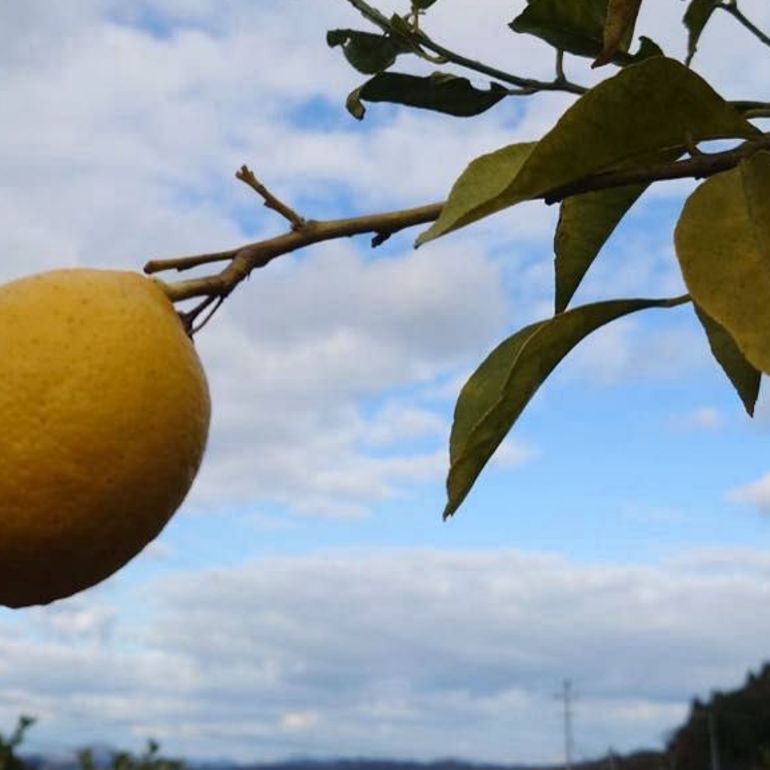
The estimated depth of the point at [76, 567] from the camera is 388 mm.
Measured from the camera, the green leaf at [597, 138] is 333 mm away.
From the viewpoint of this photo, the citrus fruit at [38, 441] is 375 mm away.
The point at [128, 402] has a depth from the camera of 381 mm.
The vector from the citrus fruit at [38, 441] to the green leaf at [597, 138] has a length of 139 mm.
